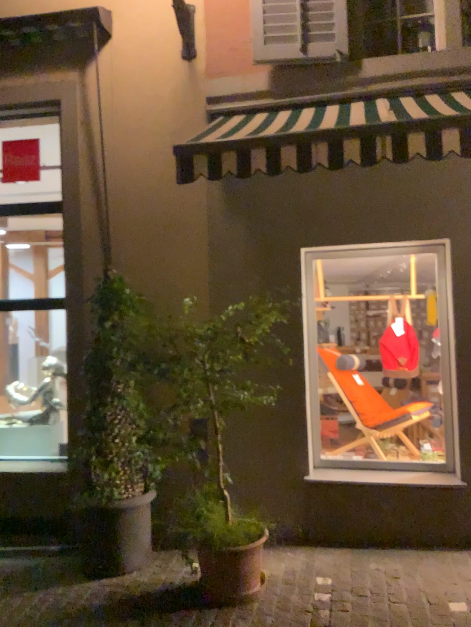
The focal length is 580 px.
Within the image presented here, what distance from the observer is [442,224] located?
14.0ft

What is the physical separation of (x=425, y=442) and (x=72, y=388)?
9.35 ft

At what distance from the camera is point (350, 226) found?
4.42 metres

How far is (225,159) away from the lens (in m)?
3.25

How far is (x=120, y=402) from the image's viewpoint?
13.0ft

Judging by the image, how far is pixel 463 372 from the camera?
4259 millimetres

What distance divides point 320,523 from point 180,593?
1.22 meters

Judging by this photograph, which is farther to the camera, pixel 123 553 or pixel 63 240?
pixel 63 240

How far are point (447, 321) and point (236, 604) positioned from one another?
2.46 m

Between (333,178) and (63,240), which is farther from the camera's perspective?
(63,240)

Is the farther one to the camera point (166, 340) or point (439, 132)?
point (166, 340)

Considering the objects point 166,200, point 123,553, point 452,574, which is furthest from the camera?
point 166,200

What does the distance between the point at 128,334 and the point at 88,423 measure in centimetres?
95

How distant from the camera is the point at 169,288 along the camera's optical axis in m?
4.67

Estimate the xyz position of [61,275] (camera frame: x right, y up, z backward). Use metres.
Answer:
(-1.49, 0.33, -4.96)

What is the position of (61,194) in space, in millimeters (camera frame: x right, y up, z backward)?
(-1467, 1004, -4856)

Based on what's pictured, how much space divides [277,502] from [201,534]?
1105 mm

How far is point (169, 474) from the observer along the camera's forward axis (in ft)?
12.3

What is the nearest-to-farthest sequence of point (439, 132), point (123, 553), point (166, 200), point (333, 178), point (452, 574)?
point (439, 132) → point (452, 574) → point (123, 553) → point (333, 178) → point (166, 200)

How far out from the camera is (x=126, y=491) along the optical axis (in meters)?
3.94

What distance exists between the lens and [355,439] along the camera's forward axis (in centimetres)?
482

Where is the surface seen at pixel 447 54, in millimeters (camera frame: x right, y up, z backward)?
(1621, 1985, -4407)

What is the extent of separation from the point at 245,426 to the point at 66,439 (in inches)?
59.0
